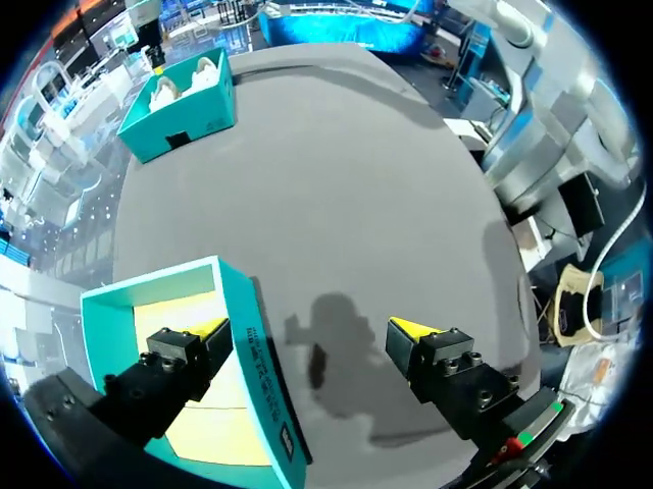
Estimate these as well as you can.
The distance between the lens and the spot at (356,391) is 28.8 cm.
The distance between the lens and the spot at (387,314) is 33.1 cm.
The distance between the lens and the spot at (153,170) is 42.0 cm.
